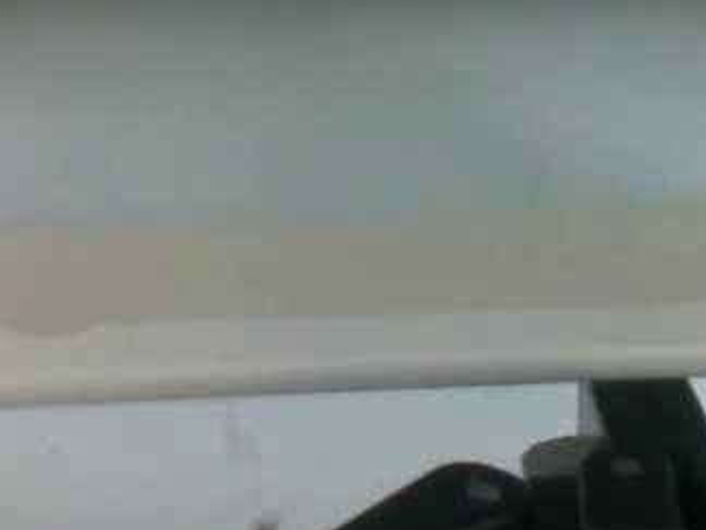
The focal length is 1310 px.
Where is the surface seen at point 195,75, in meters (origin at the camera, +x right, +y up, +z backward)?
(-0.045, 0.054, -0.375)

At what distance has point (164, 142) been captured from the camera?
14.51 inches

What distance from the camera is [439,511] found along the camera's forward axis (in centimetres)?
12.6

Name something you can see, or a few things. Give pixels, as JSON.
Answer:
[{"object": "door glass", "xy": [441, 42]}]

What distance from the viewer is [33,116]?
371mm

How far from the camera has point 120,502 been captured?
33.6cm

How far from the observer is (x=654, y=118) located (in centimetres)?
37.3

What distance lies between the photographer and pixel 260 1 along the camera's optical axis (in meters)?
0.382

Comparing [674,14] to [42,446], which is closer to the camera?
[42,446]

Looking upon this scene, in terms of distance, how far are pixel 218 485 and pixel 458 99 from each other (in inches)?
4.95

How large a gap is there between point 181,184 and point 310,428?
7.7cm

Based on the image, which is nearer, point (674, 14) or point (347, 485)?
point (347, 485)

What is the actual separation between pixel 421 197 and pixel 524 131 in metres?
0.036

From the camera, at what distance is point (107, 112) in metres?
0.371

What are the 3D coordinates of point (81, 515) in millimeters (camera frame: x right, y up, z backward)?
(-66, -61, -335)

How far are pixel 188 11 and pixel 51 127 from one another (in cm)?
5.1

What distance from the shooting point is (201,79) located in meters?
0.374
